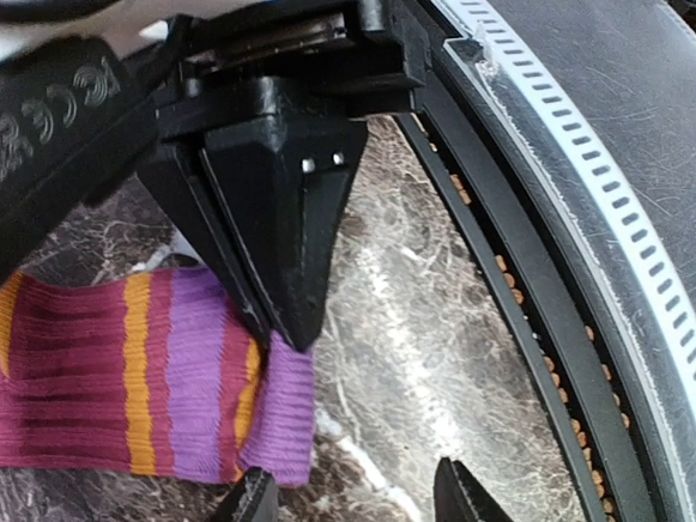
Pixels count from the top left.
camera to the spot at (503,447) distance pls
Roughly is fine. -> 15 cm
depth of the spot at (377,456)
Roughly is fine. -> 14 cm
Which lies at the greater depth: the spot at (365,17) or the spot at (49,363)? -> the spot at (49,363)
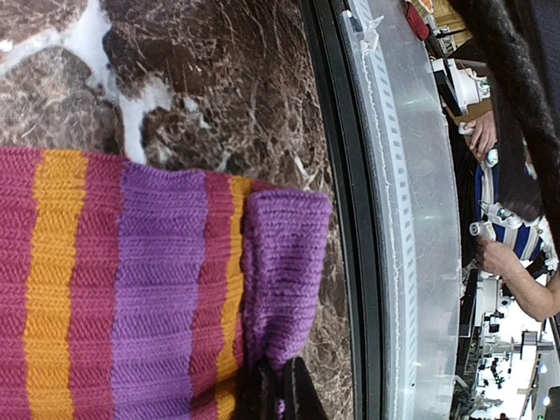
camera to the spot at (392,81) distance pls
Roughly is fine. -> 25 cm
depth of the spot at (379,192)
Roughly is fine. -> 19 cm
Which lies at the greater depth: the spot at (303,36) or the spot at (365,387)? -> the spot at (365,387)
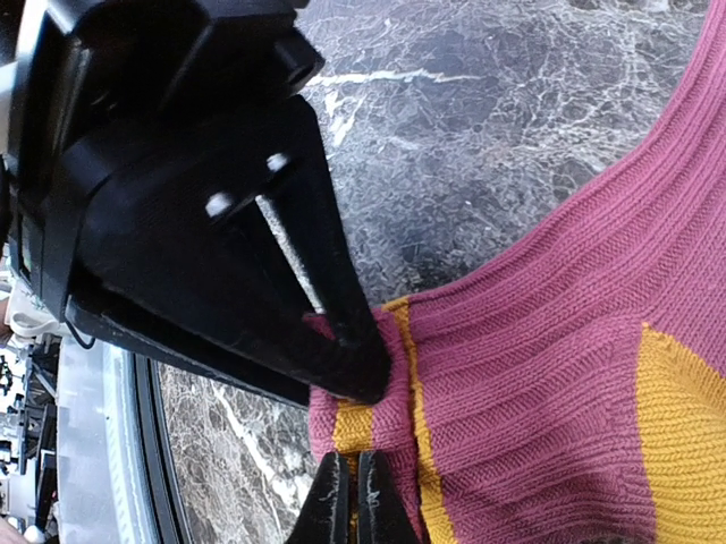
camera to the spot at (290,390) distance pls
Roughly is fine. -> 10 cm
depth of the spot at (264,343)
Roughly is fine. -> 7 cm
Which lies at the greater depth: the spot at (200,363) or the spot at (118,487)? -> the spot at (118,487)
